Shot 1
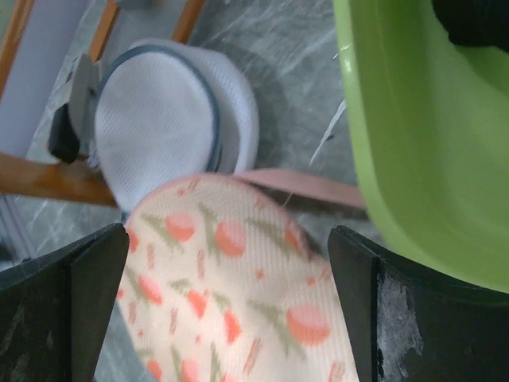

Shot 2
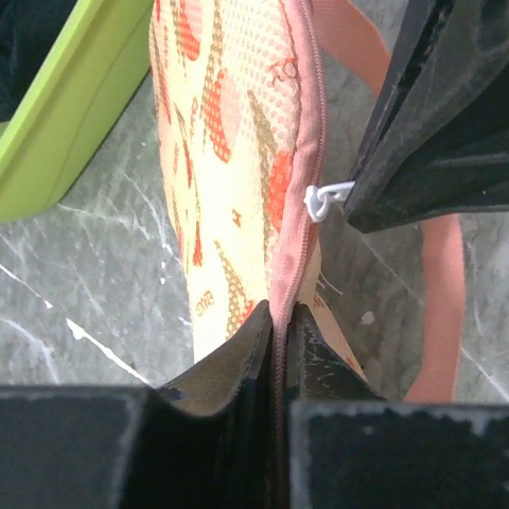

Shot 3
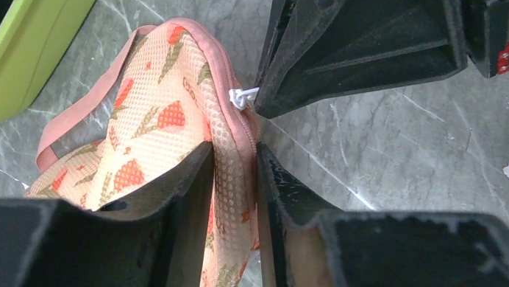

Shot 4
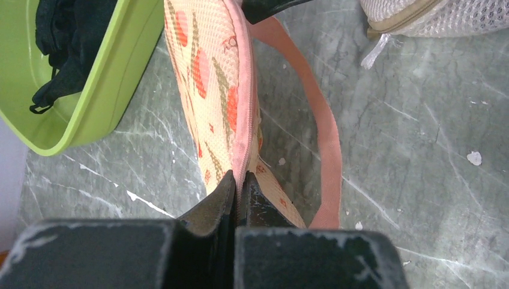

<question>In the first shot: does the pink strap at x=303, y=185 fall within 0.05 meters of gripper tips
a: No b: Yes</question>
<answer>a: No</answer>
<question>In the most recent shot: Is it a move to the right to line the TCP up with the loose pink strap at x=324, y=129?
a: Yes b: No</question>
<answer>a: Yes</answer>
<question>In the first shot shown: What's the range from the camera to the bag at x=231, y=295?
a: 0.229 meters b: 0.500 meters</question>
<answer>a: 0.229 meters</answer>
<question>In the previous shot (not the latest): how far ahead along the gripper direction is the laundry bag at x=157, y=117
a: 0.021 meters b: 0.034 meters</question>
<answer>b: 0.034 meters</answer>
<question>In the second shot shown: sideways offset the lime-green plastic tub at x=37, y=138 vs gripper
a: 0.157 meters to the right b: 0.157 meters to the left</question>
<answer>b: 0.157 meters to the left</answer>
